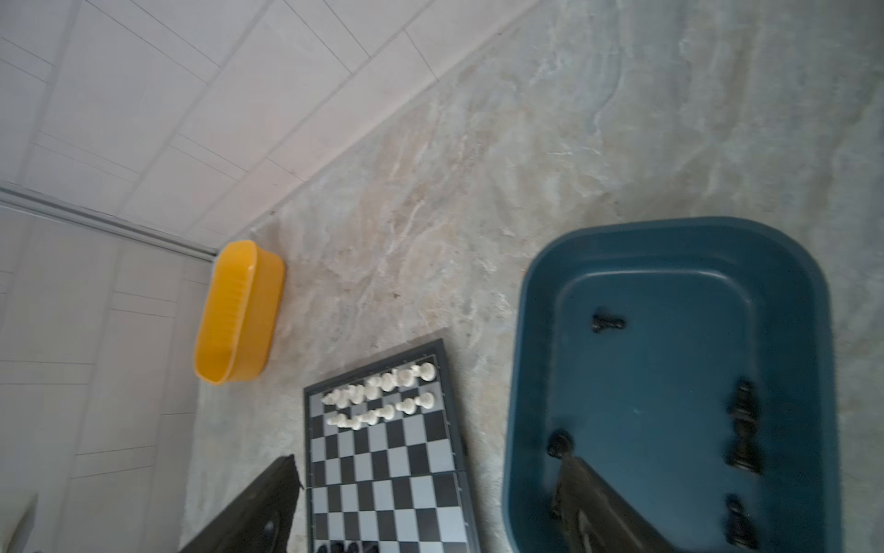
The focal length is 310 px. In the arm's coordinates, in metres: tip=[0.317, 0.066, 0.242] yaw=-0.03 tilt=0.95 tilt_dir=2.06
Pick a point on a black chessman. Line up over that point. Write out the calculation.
Black chessman: pixel (741, 531)
Going straight down, the gripper lands at: (570, 428)
Gap right in the image ≈ 0.097 m
Gap up in the image ≈ -0.056 m
Image right, in the arm's axes = (cos(yaw), sin(yaw)) = (cos(-0.03), sin(-0.03)) = (1.000, -0.030)
Image up, in the arm's axes = (-sin(yaw), cos(yaw)) = (0.030, 1.000)
Move = gap right × image right + gap up × image up = 0.097 × (1.000, -0.030) + (-0.056) × (0.030, 1.000) = (0.095, -0.059) m
Target = tip + move = (0.317, 0.066) + (0.095, -0.059) = (0.412, 0.007) m
Length of the move = √(0.095² + (-0.059)²) = 0.112 m
Already lined up (within 0.02 m)? 0.112 ≥ 0.02, so no
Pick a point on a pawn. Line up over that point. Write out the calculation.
Pawn: pixel (425, 400)
Going straight down, the gripper lands at: (570, 428)
Gap right in the image ≈ -0.140 m
Gap up in the image ≈ 0.025 m
Image right, in the arm's axes = (cos(yaw), sin(yaw)) = (cos(-0.03), sin(-0.03)) = (1.000, -0.030)
Image up, in the arm's axes = (-sin(yaw), cos(yaw)) = (0.030, 1.000)
Move = gap right × image right + gap up × image up = -0.140 × (1.000, -0.030) + 0.025 × (0.030, 1.000) = (-0.139, 0.029) m
Target = tip + move = (0.317, 0.066) + (-0.139, 0.029) = (0.178, 0.095) m
Length of the move = √((-0.139)² + 0.029²) = 0.142 m
Already lined up (within 0.02 m)? 0.142 ≥ 0.02, so no
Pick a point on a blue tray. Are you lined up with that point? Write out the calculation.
Blue tray: pixel (716, 291)
Going straight down, the gripper lands at: (570, 428)
Gap right in the image ≈ 0.117 m
Gap up in the image ≈ 0.095 m
Image right, in the arm's axes = (cos(yaw), sin(yaw)) = (cos(-0.03), sin(-0.03)) = (1.000, -0.030)
Image up, in the arm's axes = (-sin(yaw), cos(yaw)) = (0.030, 1.000)
Move = gap right × image right + gap up × image up = 0.117 × (1.000, -0.030) + 0.095 × (0.030, 1.000) = (0.120, 0.091) m
Target = tip + move = (0.317, 0.066) + (0.120, 0.091) = (0.437, 0.157) m
Length of the move = √(0.120² + 0.091²) = 0.151 m
Lined up (within 0.02 m)? 0.151 ≥ 0.02, so no
